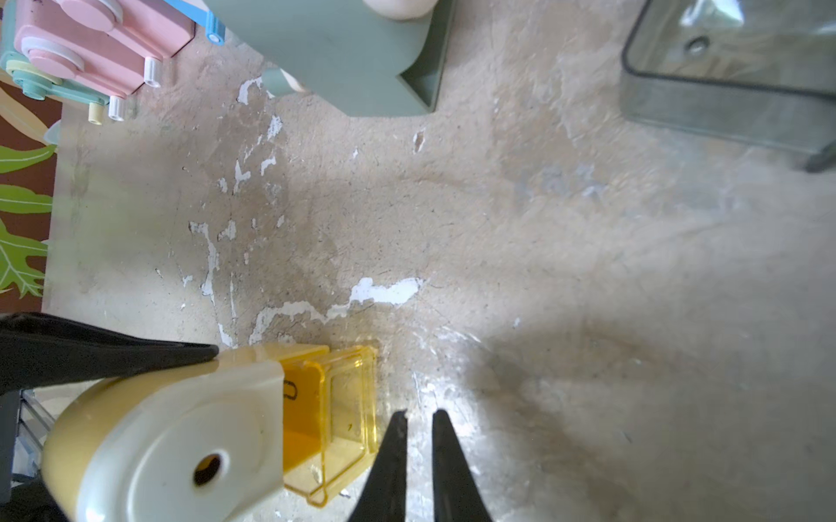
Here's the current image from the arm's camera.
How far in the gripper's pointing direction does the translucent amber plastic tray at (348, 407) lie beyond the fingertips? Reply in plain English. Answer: Roughly 31 millimetres.
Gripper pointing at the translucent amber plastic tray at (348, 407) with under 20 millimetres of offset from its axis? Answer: no
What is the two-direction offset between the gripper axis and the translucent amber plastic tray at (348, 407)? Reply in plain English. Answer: It's 32 millimetres left and 31 millimetres down.
